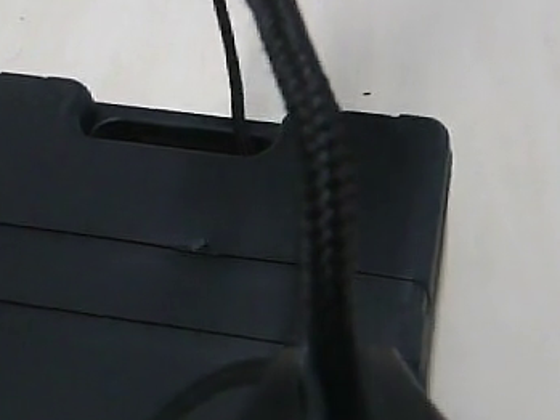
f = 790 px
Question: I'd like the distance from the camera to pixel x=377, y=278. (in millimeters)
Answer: 320 millimeters

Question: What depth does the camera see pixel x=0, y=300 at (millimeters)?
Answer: 326 millimeters

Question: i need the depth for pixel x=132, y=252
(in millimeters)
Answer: 337 millimeters

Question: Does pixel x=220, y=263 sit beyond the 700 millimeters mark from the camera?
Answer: no

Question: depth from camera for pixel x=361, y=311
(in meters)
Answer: 0.310 meters

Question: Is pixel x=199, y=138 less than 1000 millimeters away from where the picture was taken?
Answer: yes

